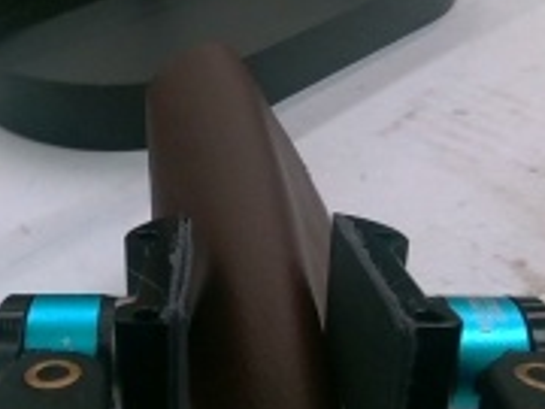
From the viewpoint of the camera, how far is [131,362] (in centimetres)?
7.7

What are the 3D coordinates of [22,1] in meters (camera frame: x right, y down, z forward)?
(-0.128, -0.104, 0.333)

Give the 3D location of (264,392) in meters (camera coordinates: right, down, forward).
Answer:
(-0.001, 0.027, 0.094)

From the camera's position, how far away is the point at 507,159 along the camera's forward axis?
0.903ft

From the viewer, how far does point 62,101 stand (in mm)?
242

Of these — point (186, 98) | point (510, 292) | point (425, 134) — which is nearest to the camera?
point (186, 98)

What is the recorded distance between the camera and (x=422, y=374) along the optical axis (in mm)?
78

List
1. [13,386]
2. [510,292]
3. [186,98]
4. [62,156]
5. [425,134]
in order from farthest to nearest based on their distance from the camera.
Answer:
[425,134], [62,156], [510,292], [186,98], [13,386]

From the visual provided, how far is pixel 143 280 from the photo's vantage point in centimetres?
8.7

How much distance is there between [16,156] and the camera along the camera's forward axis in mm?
251

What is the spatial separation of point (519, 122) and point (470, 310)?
0.229 meters

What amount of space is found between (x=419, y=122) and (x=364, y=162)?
0.134 ft

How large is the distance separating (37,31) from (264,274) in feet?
0.852

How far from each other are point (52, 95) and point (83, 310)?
0.173 meters

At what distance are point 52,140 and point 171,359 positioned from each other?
198mm

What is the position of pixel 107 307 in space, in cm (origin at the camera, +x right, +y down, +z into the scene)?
(-2.3, 1.4, 8.8)

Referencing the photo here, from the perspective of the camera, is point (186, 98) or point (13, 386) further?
point (186, 98)

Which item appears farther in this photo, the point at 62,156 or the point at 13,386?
the point at 62,156

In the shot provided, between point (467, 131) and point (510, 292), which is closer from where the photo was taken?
point (510, 292)

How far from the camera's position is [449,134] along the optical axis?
287 mm

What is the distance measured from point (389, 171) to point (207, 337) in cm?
16.9

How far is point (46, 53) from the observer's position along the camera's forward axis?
1.028ft

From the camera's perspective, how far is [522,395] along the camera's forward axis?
0.234 ft
